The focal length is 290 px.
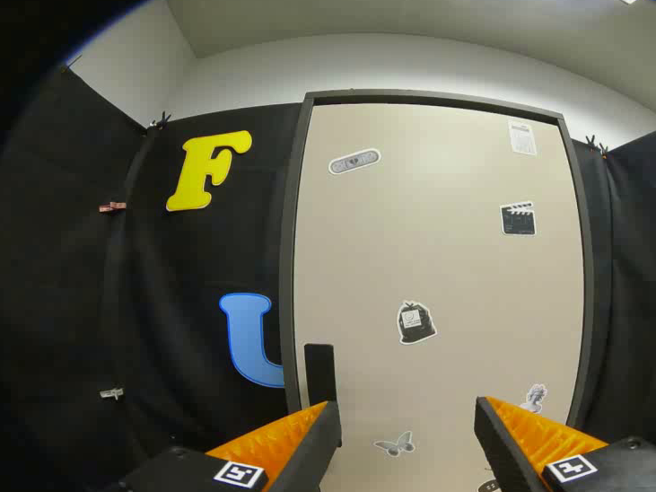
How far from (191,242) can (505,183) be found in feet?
2.557

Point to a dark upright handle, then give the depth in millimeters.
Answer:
(319, 373), 271 millimeters

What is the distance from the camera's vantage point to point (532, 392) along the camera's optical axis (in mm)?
220

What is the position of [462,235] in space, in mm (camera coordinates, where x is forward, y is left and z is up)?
(270, -132, 14)

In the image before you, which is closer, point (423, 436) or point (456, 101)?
point (423, 436)

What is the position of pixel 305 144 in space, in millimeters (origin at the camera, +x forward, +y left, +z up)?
(327, 32, 136)

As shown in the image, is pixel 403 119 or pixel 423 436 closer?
pixel 423 436

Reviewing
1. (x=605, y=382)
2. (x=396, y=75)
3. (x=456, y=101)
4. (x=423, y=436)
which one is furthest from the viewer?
(x=396, y=75)

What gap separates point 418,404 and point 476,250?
0.192 m

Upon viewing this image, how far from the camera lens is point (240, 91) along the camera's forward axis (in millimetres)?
926

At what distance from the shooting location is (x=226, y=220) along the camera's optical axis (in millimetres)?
787

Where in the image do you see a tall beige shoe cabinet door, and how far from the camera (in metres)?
(434, 303), 0.263 metres

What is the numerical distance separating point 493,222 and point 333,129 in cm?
21.7

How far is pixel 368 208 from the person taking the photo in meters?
0.295

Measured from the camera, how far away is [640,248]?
530 mm

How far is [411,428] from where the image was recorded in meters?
0.242

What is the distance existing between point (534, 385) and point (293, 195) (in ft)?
1.163

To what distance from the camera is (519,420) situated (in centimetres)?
8.4

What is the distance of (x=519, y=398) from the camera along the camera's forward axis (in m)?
0.223
